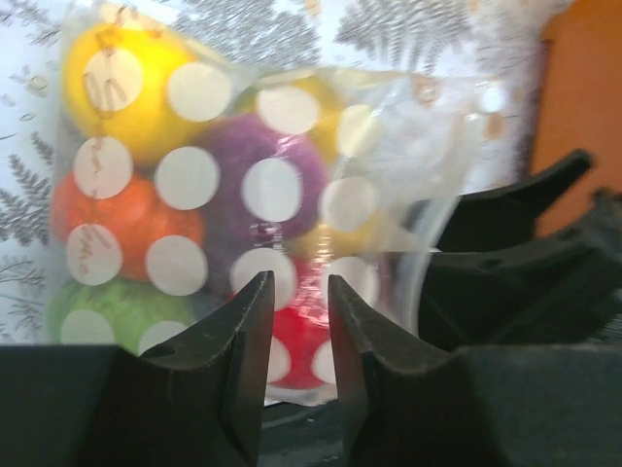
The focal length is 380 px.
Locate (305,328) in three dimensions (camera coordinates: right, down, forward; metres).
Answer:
(0.001, 0.043, 0.180)

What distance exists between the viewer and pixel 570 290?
14.7cm

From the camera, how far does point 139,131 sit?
0.17 meters

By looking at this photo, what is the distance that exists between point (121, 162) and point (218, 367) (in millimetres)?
143

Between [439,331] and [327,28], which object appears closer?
[439,331]

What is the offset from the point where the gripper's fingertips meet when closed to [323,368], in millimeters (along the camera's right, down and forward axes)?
(11, 46, 37)

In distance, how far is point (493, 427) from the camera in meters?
0.03

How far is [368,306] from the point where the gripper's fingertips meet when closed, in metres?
0.05

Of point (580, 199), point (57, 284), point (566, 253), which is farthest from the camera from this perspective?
point (580, 199)

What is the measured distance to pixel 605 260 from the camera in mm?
136

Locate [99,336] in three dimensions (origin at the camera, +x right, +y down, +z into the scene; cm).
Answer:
(-9.6, 4.7, 17.8)

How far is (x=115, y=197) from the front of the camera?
0.573 feet

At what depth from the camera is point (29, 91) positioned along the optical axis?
22.4cm

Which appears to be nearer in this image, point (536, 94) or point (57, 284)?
point (57, 284)

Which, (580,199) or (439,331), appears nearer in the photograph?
(439,331)

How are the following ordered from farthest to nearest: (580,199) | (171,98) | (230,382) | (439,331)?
(580,199)
(439,331)
(171,98)
(230,382)

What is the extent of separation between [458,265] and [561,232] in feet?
0.14

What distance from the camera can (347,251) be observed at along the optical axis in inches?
7.50

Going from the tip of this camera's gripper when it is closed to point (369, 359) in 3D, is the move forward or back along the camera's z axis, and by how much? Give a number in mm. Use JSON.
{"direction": "back", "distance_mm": 79}

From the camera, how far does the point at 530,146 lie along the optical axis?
0.43 m

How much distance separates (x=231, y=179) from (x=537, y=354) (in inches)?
5.96

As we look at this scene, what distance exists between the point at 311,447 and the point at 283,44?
0.34 m

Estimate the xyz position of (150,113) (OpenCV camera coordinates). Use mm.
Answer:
(-69, -56, 170)

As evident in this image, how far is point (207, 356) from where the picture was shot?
72 mm

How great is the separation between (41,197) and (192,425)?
0.768 ft

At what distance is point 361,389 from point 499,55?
43.7 centimetres

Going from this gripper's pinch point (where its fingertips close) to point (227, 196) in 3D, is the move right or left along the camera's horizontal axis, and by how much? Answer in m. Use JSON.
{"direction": "left", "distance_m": 0.033}
